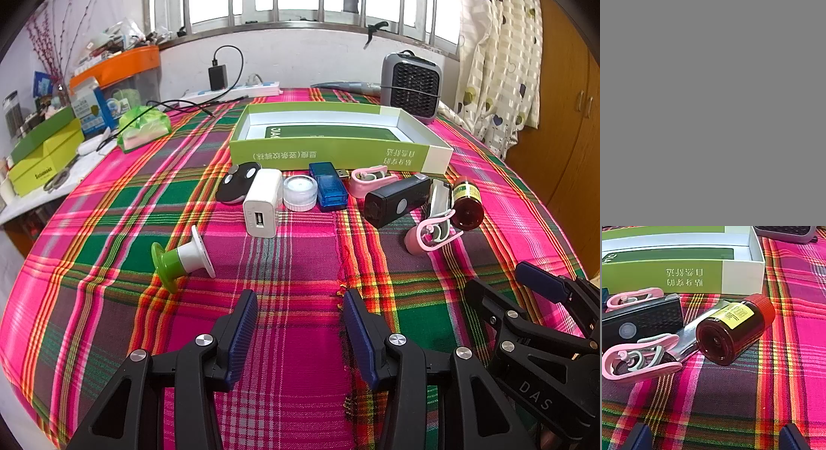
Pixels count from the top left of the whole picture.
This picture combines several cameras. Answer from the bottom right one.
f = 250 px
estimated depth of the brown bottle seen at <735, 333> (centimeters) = 14
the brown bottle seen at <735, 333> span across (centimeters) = 3
